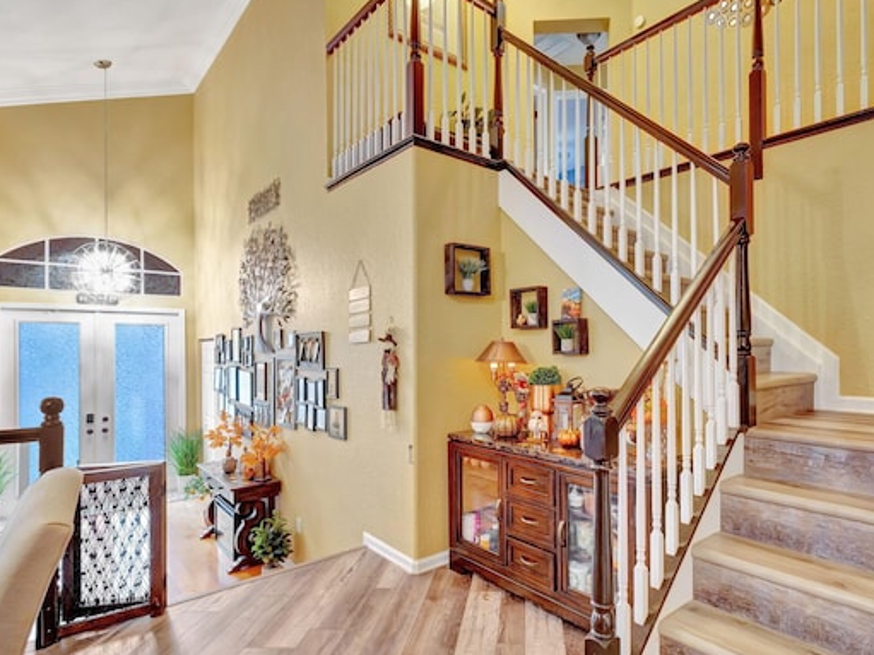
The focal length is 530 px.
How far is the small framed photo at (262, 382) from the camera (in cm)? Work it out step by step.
Endpoints: (262, 362), (262, 401)
Physical size ≈ 39.3 cm
Apparent size = 401 − 362 = 39 px
Depth = focal length × physical size ÷ apparent size = 530 × 39.3 ÷ 39 = 534.1 cm
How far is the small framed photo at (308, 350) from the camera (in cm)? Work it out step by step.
Endpoints: (310, 331), (310, 369)
Physical size ≈ 31.4 cm
Apparent size = 369 − 331 = 38 px
Depth = focal length × physical size ÷ apparent size = 530 × 31.4 ÷ 38 = 437.9 cm
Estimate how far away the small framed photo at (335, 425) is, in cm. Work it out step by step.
Endpoints: (337, 404), (337, 439)
Physical size ≈ 26.4 cm
Apparent size = 439 − 404 = 35 px
Depth = focal length × physical size ÷ apparent size = 530 × 26.4 ÷ 35 = 399.8 cm
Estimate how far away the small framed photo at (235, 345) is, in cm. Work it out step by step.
Endpoints: (236, 327), (236, 362)
Physical size ≈ 39.0 cm
Apparent size = 362 − 327 = 35 px
Depth = focal length × physical size ÷ apparent size = 530 × 39.0 ÷ 35 = 590.6 cm
